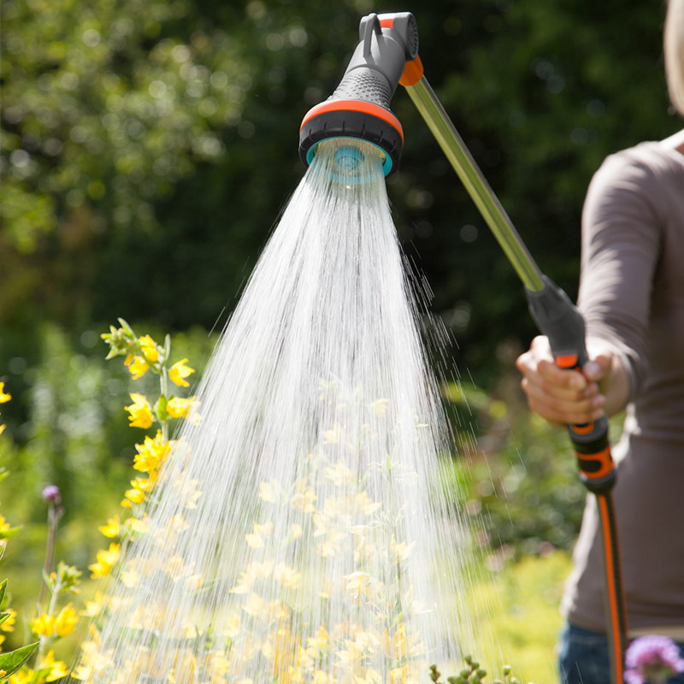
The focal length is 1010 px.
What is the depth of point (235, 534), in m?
1.018
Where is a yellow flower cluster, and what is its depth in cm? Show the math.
Position in the image: (144, 419)
Edges: (124, 578), (157, 344)
Span in the image = sqrt((157 - 124)**2 + (578 - 344)**2) = 236 px
Actual span ~ 25.7 cm
Distance from the camera = focal length * actual span / span in the image = 1010 * 25.7 / 236 = 110.0 cm
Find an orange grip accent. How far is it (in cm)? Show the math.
Position in the image: (355, 108)
Edges: (312, 107), (398, 120)
Span in the image = sqrt((398 - 312)**2 + (120 - 107)**2) = 87 px
Actual span ~ 7.5 cm
Distance from the camera = focal length * actual span / span in the image = 1010 * 7.5 / 87 = 87.1 cm
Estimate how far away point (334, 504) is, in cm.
102.0
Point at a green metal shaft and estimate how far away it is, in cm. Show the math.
Position in the image: (476, 184)
Edges: (416, 83), (539, 290)
Span in the image = sqrt((539 - 416)**2 + (290 - 83)**2) = 241 px
Actual span ~ 22.8 cm
Distance from the camera = focal length * actual span / span in the image = 1010 * 22.8 / 241 = 95.6 cm
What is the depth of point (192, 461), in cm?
101.7
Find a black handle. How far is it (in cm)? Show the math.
Position in the image: (574, 357)
Edges: (545, 277), (604, 492)
Span in the image = sqrt((604 - 545)**2 + (492 - 277)**2) = 223 px
Actual span ~ 25.7 cm
Distance from the camera = focal length * actual span / span in the image = 1010 * 25.7 / 223 = 116.4 cm
